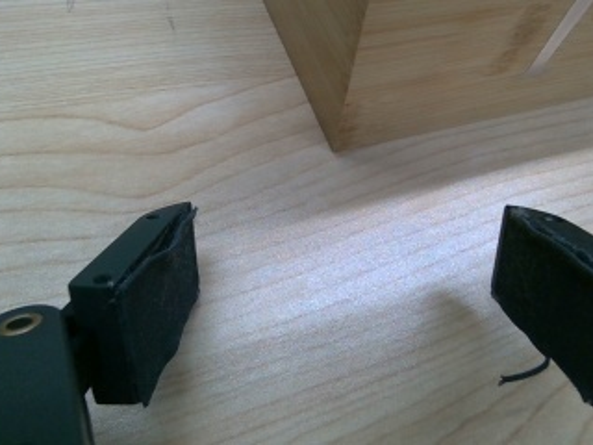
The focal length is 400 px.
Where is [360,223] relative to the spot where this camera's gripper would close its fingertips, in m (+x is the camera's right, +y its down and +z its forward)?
(0.006, -0.006, 0.004)

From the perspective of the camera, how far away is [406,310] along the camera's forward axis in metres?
0.10

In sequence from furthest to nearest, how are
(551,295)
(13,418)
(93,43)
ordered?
(93,43) → (551,295) → (13,418)

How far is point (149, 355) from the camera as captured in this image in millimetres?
70

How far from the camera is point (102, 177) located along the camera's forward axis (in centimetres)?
11.8

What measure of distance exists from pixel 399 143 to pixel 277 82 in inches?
1.89

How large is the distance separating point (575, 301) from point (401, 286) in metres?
0.04

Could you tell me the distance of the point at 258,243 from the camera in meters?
0.11

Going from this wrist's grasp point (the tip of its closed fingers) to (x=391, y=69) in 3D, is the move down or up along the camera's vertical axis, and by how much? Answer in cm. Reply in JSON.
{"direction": "up", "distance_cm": 4.6}

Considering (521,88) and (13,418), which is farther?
(521,88)

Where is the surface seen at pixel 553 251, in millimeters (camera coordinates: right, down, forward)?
(47, 5, 73)

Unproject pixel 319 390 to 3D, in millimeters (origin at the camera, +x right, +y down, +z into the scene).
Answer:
(6, 40, 94)

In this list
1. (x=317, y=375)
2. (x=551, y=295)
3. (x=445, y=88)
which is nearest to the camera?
(x=551, y=295)

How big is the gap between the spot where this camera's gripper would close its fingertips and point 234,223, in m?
0.03

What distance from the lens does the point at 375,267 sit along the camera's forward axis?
0.362ft

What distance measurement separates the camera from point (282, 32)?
148 mm

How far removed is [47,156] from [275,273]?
0.08 m

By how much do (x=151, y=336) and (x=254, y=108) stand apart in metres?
0.09

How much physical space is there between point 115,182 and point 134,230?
0.152 ft

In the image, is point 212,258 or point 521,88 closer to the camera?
point 212,258

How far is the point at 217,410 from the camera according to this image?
3.58 inches

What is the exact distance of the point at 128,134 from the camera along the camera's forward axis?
0.413 feet

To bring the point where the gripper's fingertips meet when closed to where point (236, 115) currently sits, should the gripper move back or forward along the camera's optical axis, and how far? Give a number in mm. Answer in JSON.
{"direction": "forward", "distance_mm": 20}

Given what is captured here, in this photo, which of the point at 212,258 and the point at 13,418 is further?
the point at 212,258

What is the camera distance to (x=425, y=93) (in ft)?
0.38

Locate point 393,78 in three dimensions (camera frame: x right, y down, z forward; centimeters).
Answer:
(2.6, -3.8, 10.6)

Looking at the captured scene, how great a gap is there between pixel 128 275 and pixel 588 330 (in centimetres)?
7.6
